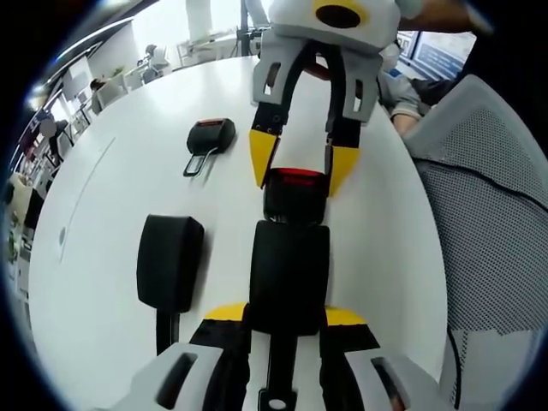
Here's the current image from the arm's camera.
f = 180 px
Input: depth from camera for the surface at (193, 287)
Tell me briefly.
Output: Roughly 0.126 m.
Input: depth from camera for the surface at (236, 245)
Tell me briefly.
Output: Roughly 0.144 m.
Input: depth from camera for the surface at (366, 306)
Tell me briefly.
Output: Roughly 0.123 m.
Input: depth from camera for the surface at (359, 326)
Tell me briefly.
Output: Roughly 0.074 m.
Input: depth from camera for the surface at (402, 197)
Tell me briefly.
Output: Roughly 0.168 m.
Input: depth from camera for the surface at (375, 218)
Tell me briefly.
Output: Roughly 0.157 m.
